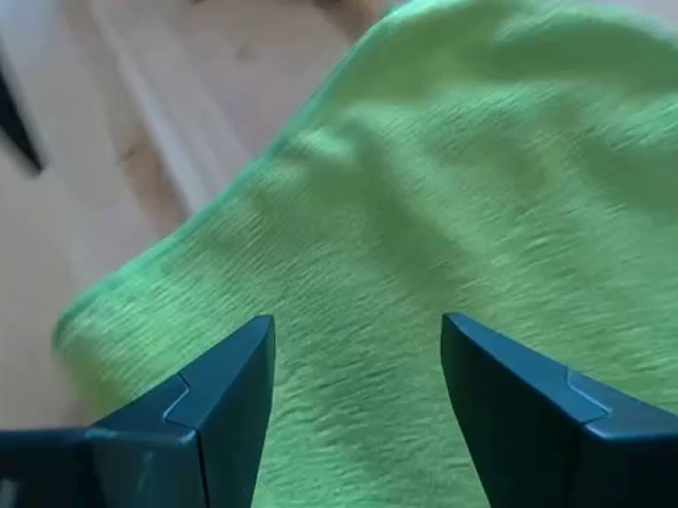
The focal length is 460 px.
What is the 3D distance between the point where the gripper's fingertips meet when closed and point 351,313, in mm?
19

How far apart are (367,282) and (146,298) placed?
0.07 m

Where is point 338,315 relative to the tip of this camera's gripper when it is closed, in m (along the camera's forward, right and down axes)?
(0.019, -0.005, -0.002)

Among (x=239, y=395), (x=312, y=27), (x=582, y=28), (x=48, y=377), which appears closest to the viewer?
(x=239, y=395)

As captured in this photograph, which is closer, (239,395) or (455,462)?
(239,395)

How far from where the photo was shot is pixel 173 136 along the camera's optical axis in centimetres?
17.3

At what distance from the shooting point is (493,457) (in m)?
0.08

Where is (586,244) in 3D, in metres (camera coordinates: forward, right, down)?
(0.128, 0.067, -0.002)

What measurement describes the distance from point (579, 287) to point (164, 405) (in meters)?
0.11

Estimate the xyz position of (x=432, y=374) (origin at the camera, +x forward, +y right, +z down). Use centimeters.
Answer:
(11.8, 2.4, 3.1)

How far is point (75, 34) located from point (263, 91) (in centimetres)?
11.3

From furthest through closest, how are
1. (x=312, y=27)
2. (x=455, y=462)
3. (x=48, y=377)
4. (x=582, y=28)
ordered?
(x=312, y=27) > (x=582, y=28) > (x=48, y=377) > (x=455, y=462)

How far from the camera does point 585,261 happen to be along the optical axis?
127mm

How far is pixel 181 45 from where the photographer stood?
0.20m

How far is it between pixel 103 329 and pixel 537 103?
0.15 meters

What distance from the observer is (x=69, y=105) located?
0.624 feet

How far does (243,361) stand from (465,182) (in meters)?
0.09

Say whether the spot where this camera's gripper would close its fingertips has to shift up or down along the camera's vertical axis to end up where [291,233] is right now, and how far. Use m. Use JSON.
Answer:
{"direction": "up", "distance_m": 0.025}

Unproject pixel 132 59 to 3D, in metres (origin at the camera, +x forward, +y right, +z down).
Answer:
(0.198, -0.092, -0.086)

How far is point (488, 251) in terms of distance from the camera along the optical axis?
0.13 meters

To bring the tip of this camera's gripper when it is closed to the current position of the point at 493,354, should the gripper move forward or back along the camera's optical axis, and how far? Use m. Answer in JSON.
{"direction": "back", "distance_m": 0.027}

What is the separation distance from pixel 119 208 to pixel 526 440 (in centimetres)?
14.6

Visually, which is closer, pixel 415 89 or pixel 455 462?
pixel 455 462

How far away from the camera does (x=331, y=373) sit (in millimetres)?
121

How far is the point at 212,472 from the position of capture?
63 millimetres

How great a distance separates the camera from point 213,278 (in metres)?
0.14

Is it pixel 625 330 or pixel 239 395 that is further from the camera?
pixel 625 330
